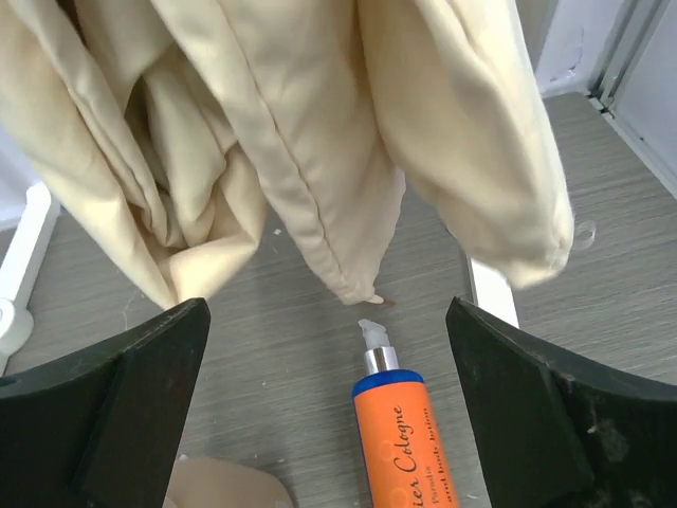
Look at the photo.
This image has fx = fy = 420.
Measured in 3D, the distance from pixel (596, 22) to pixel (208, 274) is 0.531 m.
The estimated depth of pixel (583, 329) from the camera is 0.343 m.
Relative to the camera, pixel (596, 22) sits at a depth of 0.466 m.
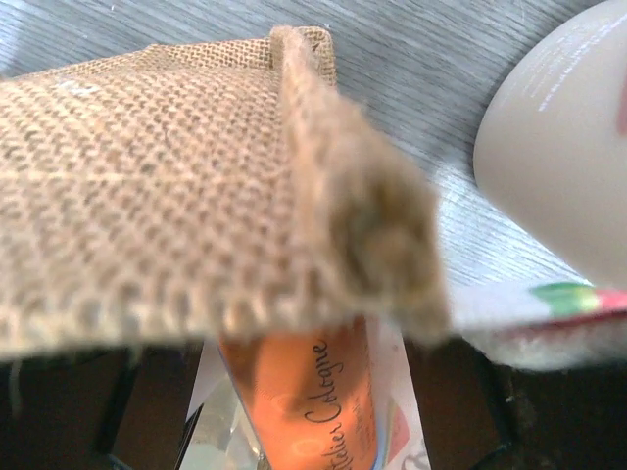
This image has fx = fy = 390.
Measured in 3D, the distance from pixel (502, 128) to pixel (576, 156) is 0.038 m.
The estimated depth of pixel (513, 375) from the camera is 0.064 m.
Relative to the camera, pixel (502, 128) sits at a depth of 0.131 m.
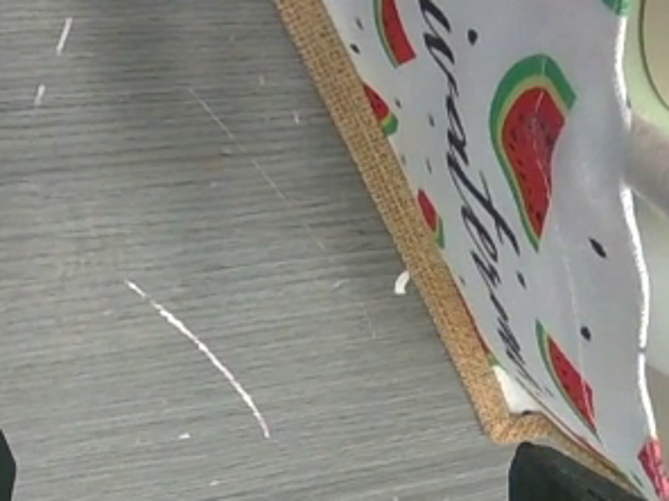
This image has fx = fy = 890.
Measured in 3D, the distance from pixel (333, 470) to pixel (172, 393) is 0.072 m.
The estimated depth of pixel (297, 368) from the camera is 0.309 m.
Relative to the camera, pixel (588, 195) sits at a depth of 0.163 m.
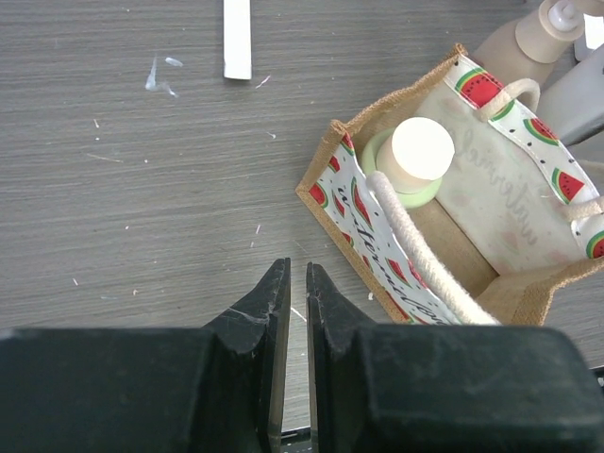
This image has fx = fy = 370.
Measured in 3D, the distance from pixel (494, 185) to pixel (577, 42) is 0.309 m.
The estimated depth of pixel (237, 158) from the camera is 0.402 m.
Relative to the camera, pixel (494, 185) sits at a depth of 0.363 m.
